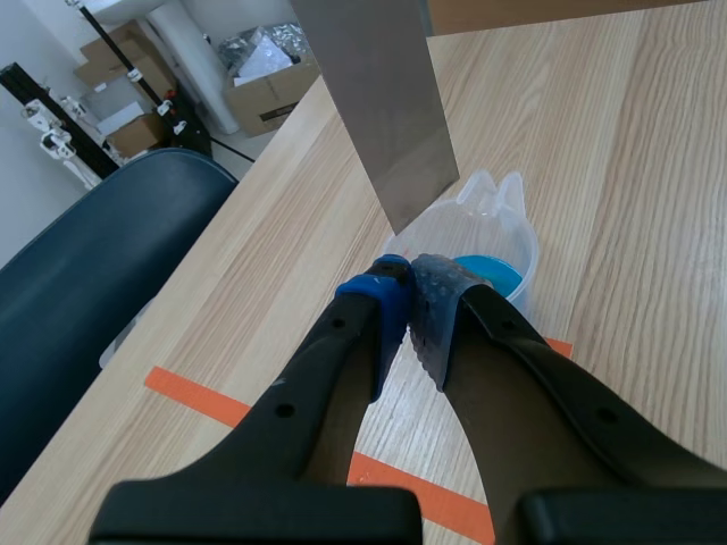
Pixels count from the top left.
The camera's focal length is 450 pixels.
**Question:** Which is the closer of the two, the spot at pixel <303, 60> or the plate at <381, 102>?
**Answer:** the plate at <381, 102>

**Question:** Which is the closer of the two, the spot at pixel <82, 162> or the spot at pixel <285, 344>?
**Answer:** the spot at pixel <285, 344>

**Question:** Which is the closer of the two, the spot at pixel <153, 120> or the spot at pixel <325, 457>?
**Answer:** the spot at pixel <325, 457>

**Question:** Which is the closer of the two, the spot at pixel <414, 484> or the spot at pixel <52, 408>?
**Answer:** the spot at pixel <414, 484>

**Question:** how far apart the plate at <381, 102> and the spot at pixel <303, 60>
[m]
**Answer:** approximately 2.014 m

